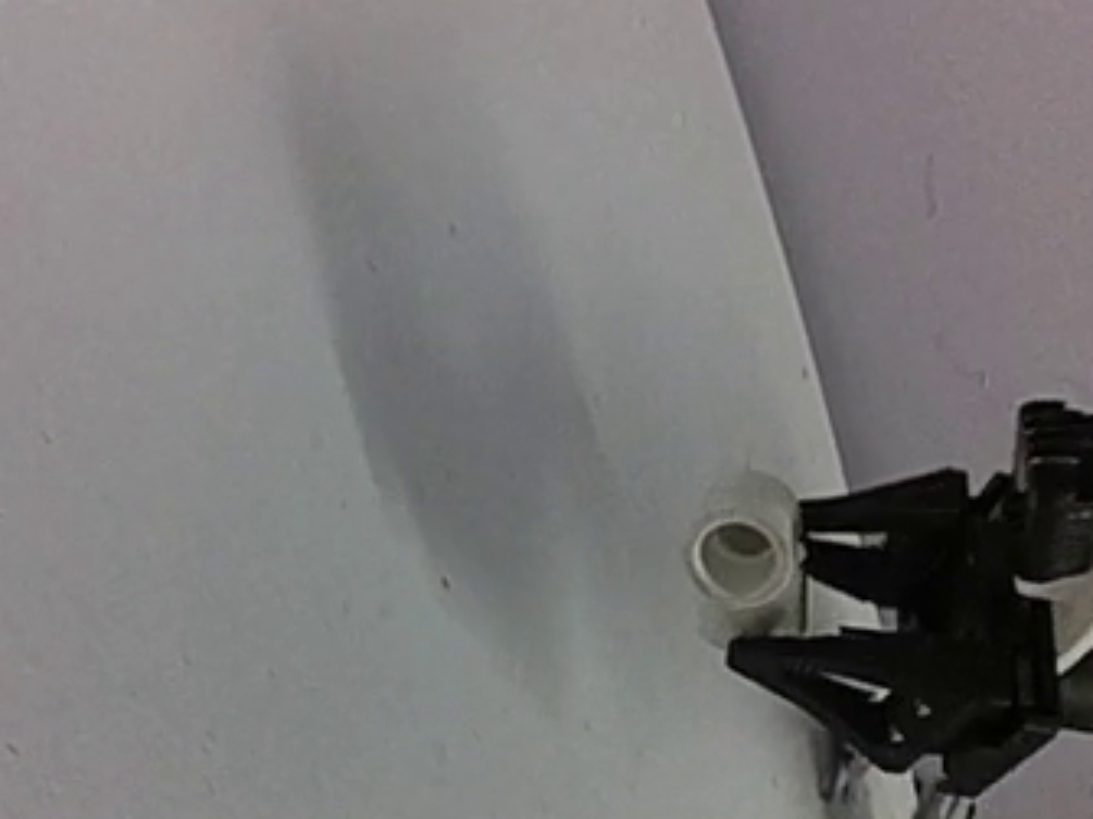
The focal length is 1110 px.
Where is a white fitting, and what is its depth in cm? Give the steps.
Pixel: (745, 540)
Endpoints: (690, 558), (797, 553)
Size in the image = √((797 - 690)² + (558 - 553)²) = 107 px
Actual size ≈ 3.5 cm
Distance = focal length · actual size / size in the image = 1110 · 3.5 / 107 = 36.3 cm
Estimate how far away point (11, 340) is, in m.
0.273
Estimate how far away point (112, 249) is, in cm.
30.6
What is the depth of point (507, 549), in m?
0.442
